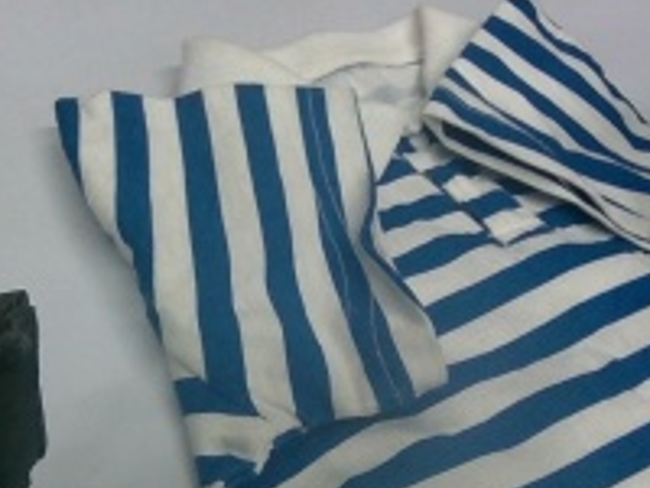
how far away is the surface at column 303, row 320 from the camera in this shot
roughly 16.4 cm
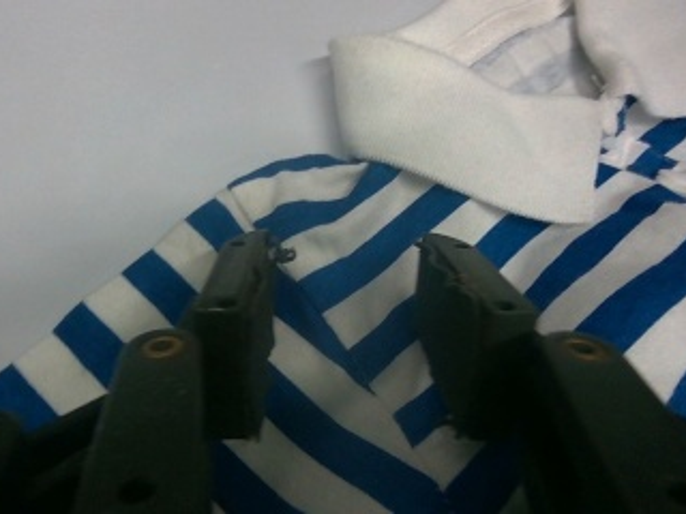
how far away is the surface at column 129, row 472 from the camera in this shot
roughly 4.6 cm
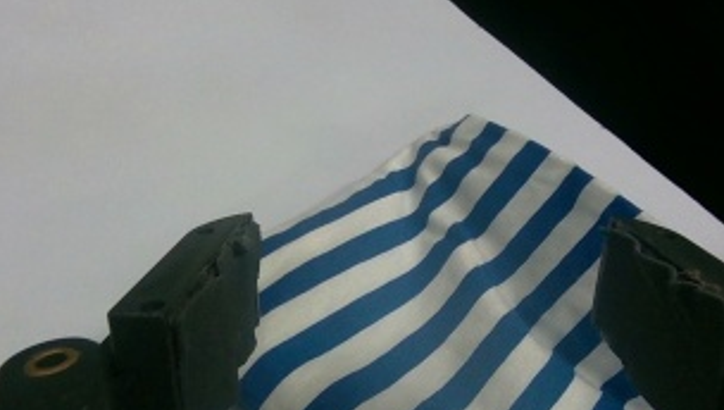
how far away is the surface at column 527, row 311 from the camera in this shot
roughly 19.7 cm
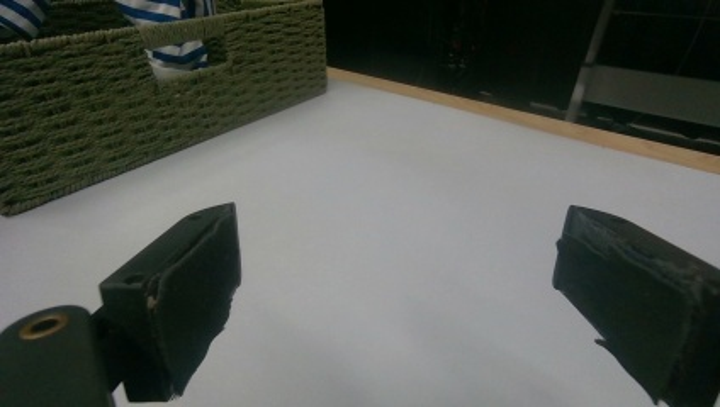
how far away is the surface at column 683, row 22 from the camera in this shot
roughly 130.6 cm
